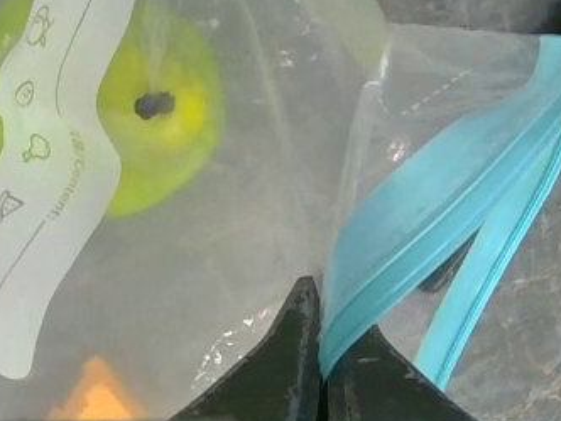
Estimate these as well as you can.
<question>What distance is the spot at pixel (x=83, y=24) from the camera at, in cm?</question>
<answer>That's 27 cm.</answer>
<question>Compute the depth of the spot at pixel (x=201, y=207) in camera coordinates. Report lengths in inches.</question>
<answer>Around 12 in.</answer>
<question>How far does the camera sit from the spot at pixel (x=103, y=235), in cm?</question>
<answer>The depth is 29 cm.</answer>
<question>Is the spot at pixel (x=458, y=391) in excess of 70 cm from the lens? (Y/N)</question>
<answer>N</answer>
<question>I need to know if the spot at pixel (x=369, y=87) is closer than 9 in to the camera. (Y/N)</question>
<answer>N</answer>
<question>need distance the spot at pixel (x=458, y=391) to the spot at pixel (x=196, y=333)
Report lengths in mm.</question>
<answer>131 mm</answer>
